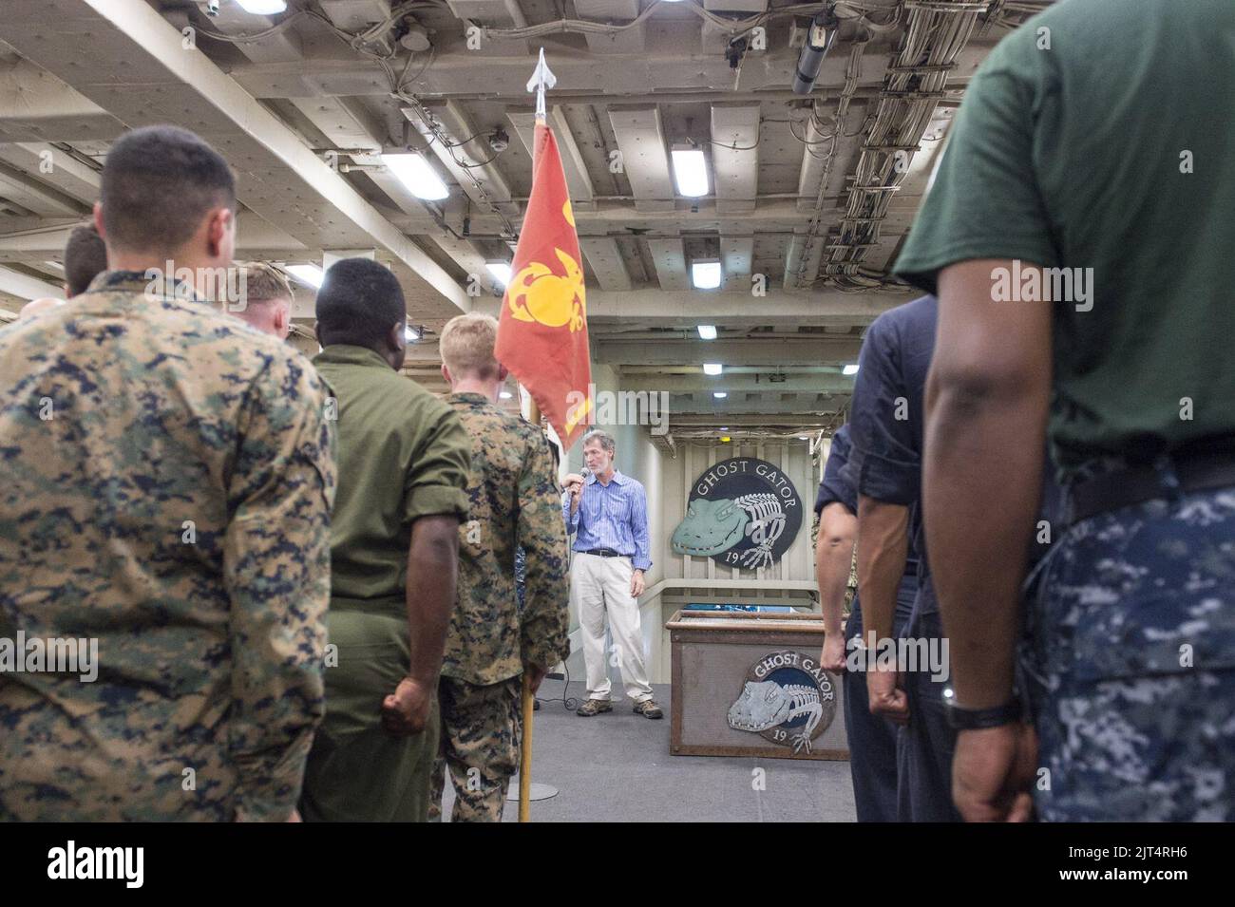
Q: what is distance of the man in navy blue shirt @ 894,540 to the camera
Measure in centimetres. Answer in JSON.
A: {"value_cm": 277.8}
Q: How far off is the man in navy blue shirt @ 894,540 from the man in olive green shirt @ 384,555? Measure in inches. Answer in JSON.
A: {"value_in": 47.4}
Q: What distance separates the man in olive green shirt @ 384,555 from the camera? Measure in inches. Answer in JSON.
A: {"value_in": 112.8}
